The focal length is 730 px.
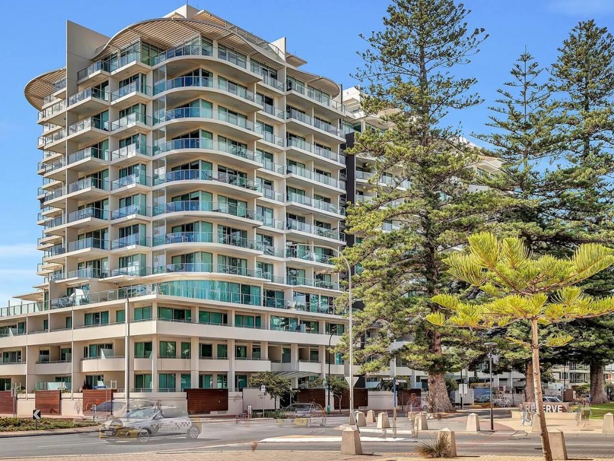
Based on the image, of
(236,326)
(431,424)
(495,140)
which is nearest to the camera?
(431,424)

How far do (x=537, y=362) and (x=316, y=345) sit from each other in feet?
187

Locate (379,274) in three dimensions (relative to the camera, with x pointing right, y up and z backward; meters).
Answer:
(5.01, -3.00, -49.86)

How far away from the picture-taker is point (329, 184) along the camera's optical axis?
78309 millimetres

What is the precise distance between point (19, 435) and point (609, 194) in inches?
1785

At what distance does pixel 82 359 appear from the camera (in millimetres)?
64799

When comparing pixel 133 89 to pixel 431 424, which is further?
pixel 133 89

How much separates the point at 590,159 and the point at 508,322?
40326 millimetres

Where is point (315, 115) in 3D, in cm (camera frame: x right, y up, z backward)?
(93, 1269, -7979)

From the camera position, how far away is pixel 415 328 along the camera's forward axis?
48.8 meters

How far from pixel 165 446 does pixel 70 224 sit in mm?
42795

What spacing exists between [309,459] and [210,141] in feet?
148

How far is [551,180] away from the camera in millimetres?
52740

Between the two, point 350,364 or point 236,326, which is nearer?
point 350,364

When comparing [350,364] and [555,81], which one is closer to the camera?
[350,364]

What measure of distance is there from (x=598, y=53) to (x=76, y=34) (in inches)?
1883

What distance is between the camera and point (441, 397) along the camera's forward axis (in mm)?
50438

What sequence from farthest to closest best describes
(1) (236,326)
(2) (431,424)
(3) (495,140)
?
(1) (236,326) → (3) (495,140) → (2) (431,424)

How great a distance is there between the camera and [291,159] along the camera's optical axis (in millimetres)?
75737

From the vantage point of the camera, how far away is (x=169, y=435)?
32817 millimetres

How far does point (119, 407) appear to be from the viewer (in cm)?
5231

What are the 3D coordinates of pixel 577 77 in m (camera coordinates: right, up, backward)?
(22.56, 12.75, -60.45)

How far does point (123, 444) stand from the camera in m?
30.3
